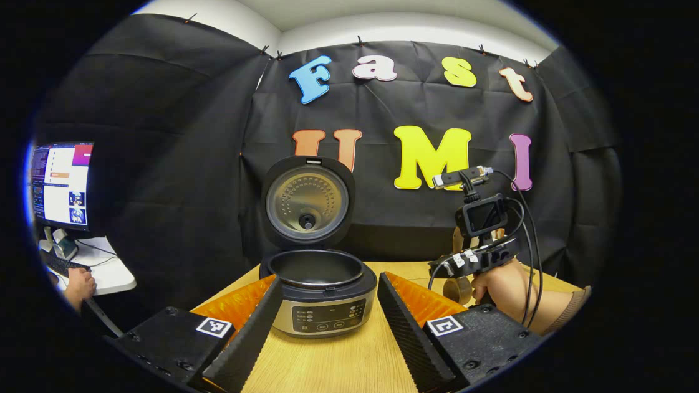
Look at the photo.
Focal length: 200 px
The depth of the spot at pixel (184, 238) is 59.0 cm.
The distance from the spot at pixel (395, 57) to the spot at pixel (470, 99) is 43.2 cm.
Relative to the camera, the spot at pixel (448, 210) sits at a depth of 68.5 cm.
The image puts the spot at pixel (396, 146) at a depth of 73.1 cm.
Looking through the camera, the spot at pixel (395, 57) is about 73.1 cm away.
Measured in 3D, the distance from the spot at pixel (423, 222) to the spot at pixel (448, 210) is 11.0 cm.
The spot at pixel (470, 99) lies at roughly 63.9 cm from the camera.
